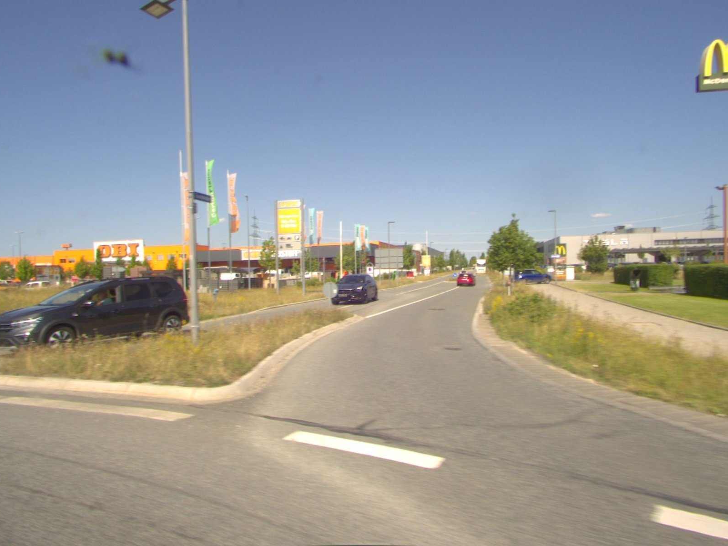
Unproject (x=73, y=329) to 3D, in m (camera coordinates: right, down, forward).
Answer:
(-6.43, 1.20, 9.76)

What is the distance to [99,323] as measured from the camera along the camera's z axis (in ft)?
33.7

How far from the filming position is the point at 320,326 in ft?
42.4

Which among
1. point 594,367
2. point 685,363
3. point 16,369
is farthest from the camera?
point 594,367

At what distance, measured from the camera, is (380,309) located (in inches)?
805

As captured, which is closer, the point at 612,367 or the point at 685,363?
the point at 685,363

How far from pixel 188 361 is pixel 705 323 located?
43.8 ft

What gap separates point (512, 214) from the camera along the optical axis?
97.4 ft

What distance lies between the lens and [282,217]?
115 ft

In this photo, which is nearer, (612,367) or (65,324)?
(612,367)

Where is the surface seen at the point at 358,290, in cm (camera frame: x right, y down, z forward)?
(-29, 90, 2391)

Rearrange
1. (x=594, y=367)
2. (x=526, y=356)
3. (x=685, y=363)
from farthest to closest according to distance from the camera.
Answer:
(x=526, y=356) > (x=594, y=367) > (x=685, y=363)

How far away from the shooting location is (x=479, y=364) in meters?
8.19

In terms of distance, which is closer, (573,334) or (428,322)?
(573,334)

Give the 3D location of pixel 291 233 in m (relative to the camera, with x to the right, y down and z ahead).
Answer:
(-5.69, -3.00, 34.89)

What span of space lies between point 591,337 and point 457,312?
10473 millimetres

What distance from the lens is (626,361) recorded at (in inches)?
270

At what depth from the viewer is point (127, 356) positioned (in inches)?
283

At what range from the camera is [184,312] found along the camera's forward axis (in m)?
12.4

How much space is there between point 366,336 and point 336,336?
81 cm

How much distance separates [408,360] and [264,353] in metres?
2.71

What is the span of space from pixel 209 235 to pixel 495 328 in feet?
79.8

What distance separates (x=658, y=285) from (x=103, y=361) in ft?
117
